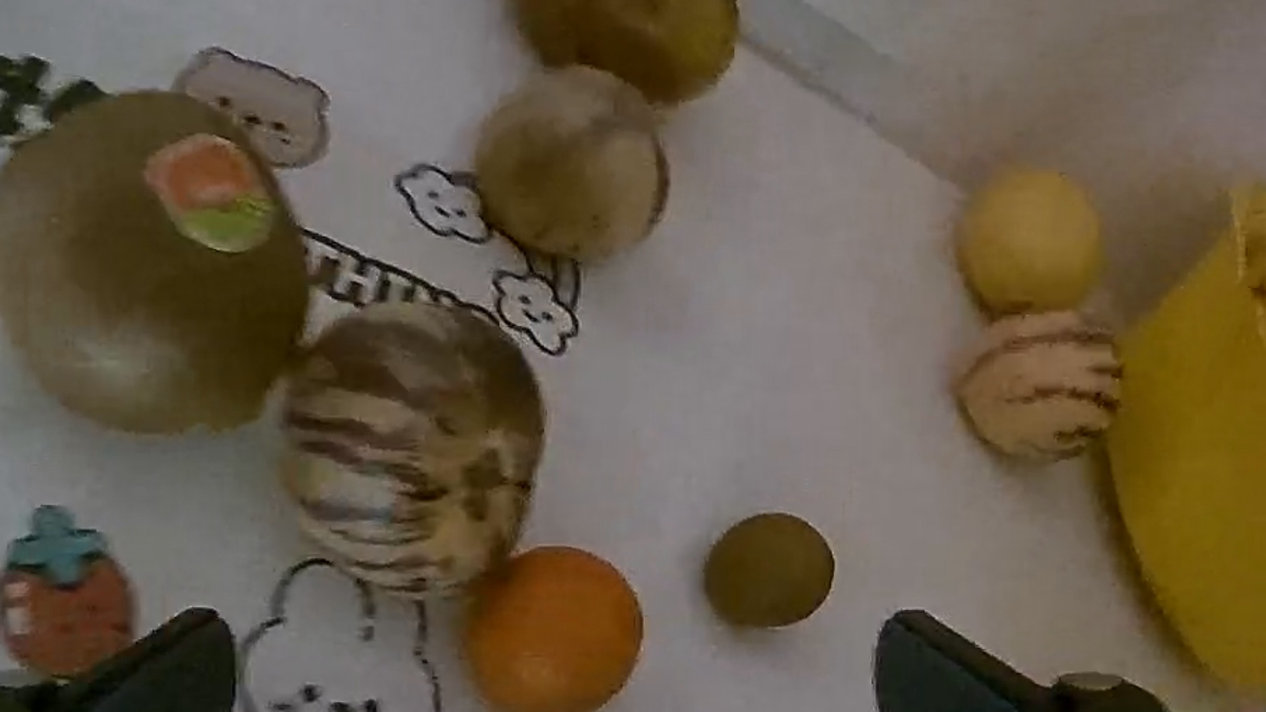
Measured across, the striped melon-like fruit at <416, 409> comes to 0.045 m.
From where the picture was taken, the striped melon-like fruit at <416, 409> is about 0.169 m away.
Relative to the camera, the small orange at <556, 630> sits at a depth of 0.190 m.
